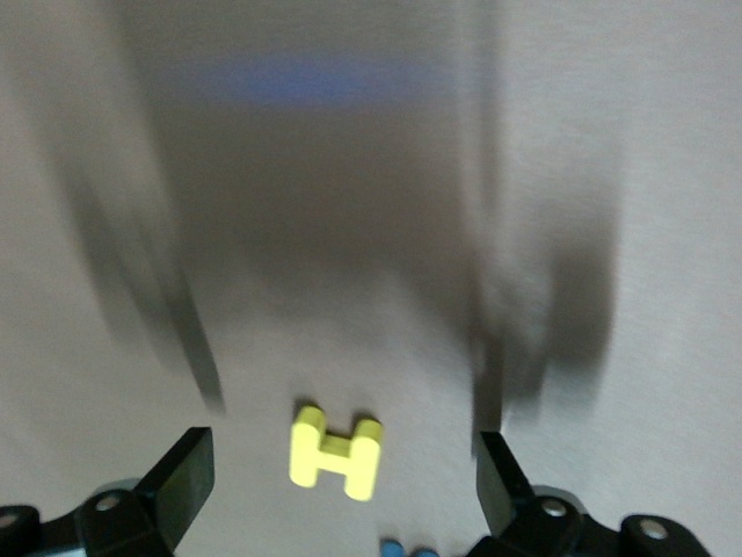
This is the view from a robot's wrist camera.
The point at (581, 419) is 0 cm above the table.
